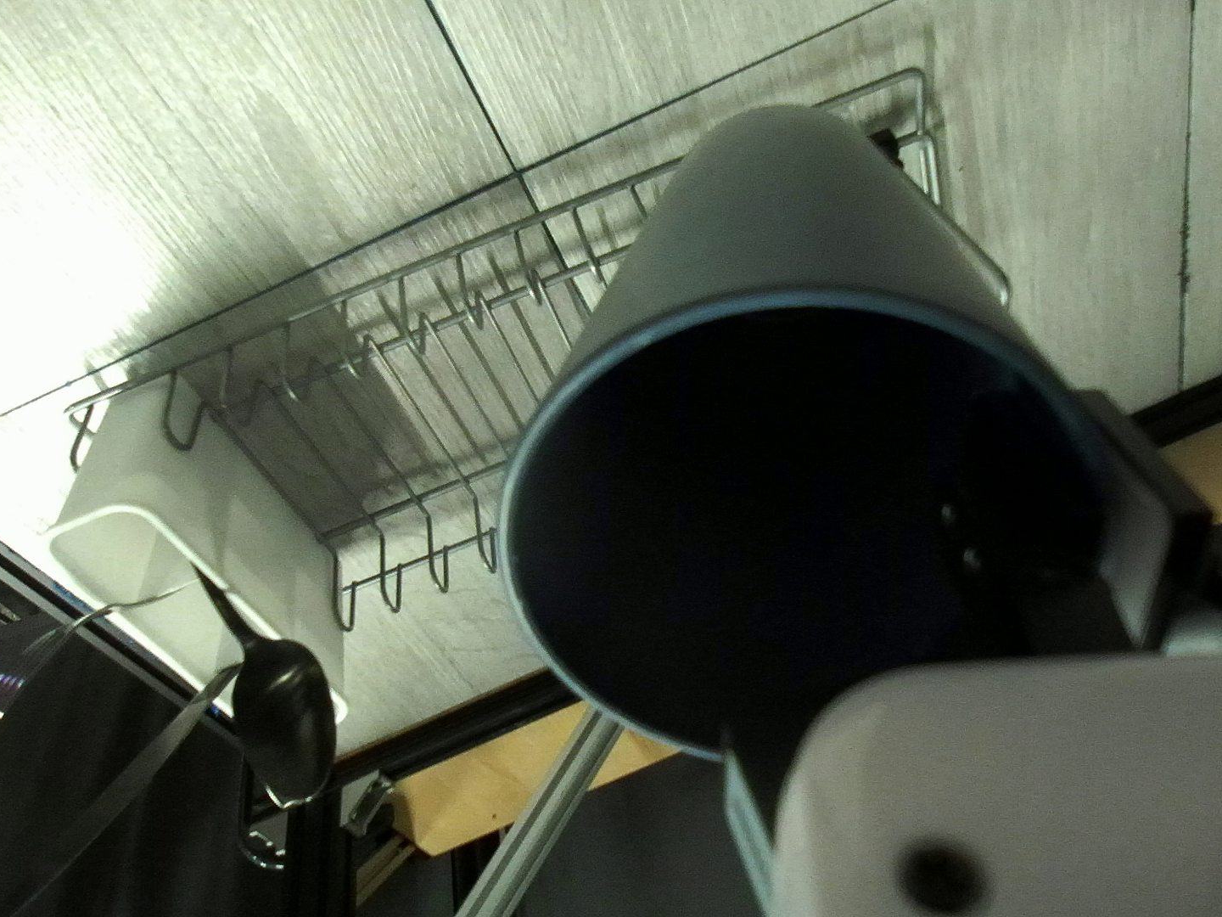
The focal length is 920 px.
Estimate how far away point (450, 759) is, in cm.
60.6
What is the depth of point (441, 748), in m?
0.600
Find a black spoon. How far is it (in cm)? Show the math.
Position in the image: (281, 689)
Edge pixels: (233, 689), (320, 667)
Apparent span = sqrt((320 - 233)**2 + (689 - 667)**2) = 90 px
True span ~ 3.5 cm
Depth = focal length * true span / apparent span = 920 * 3.5 / 90 = 35.8 cm
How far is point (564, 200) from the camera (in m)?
0.402
